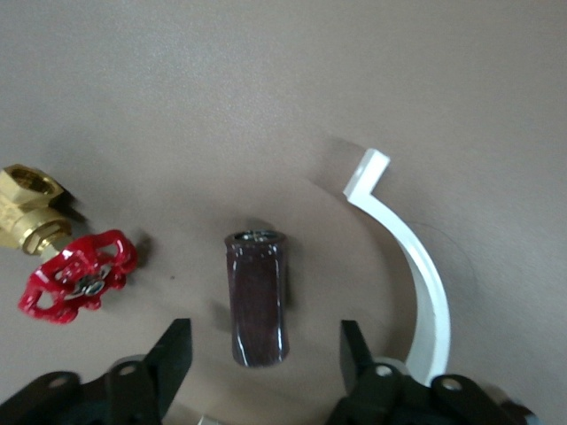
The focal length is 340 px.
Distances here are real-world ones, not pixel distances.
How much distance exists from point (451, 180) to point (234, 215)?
4.42 inches

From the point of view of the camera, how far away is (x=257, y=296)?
0.513 ft

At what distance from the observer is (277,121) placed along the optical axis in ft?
0.559

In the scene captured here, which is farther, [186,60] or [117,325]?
[117,325]

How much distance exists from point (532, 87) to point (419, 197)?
75 millimetres

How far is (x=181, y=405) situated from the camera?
0.644 ft

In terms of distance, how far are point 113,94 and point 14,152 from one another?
6.1 centimetres

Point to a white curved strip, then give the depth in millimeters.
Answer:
(416,266), 161 millimeters

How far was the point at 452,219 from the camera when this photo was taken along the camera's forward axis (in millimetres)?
176

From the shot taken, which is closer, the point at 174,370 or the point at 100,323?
the point at 174,370

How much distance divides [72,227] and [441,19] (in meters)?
0.213

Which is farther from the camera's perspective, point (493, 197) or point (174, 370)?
point (493, 197)

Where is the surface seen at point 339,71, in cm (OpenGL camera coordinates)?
(2.6, 7.0, -16.6)

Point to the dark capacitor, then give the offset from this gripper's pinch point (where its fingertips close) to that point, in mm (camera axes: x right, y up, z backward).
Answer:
(257, 297), offset (-3, 25, 8)

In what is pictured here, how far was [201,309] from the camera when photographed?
7.34 inches

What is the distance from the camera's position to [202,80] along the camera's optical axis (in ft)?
0.550

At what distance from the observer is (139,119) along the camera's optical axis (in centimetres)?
17.1

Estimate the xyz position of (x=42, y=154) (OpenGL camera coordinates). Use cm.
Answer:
(-12.5, 3.2, -17.5)

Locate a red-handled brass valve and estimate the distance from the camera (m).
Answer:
[75,279], 0.143 m

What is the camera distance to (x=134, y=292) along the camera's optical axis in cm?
18.6
